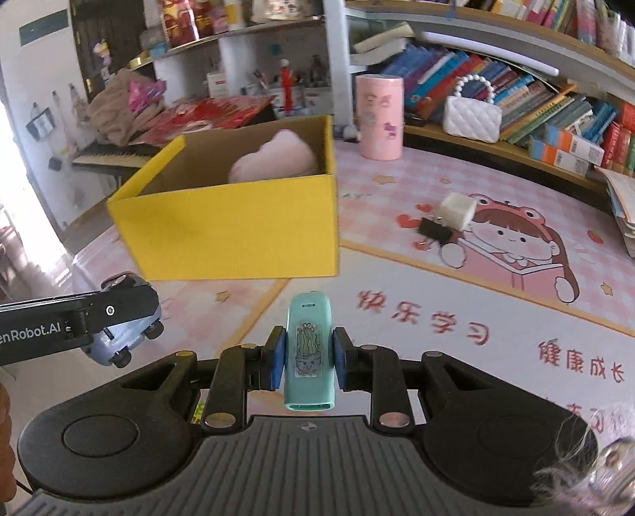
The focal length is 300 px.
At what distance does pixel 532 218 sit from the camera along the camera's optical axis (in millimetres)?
368

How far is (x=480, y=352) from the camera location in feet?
0.75

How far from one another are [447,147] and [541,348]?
1.585ft

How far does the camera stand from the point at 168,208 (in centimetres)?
26.0

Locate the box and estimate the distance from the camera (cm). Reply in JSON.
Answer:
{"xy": [237, 234], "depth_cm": 28.0}

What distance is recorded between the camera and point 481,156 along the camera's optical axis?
1.713ft

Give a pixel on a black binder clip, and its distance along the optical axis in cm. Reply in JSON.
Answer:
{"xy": [432, 230], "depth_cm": 34.4}

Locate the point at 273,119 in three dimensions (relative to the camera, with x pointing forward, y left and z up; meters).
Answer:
(0.756, 0.095, 0.404)

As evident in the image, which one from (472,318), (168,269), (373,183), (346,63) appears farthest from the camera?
(346,63)

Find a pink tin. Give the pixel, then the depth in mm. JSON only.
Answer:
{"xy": [378, 117], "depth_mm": 474}

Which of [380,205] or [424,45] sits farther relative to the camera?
[424,45]

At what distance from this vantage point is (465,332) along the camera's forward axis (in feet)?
0.81

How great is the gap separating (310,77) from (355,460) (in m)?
0.94

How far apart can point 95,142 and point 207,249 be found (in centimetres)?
119.8

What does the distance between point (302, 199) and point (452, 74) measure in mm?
536

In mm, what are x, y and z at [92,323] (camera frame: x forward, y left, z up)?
(114, 103, -29)

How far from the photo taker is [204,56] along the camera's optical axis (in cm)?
99.0

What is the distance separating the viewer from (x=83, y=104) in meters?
1.64

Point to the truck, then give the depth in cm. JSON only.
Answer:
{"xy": [122, 333], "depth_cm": 14.9}

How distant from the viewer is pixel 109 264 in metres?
0.37

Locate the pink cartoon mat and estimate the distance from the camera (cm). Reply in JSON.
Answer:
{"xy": [516, 317], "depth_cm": 24.7}

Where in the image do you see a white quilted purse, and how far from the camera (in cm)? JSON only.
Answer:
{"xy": [472, 118], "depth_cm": 48.2}

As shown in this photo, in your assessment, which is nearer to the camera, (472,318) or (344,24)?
(472,318)
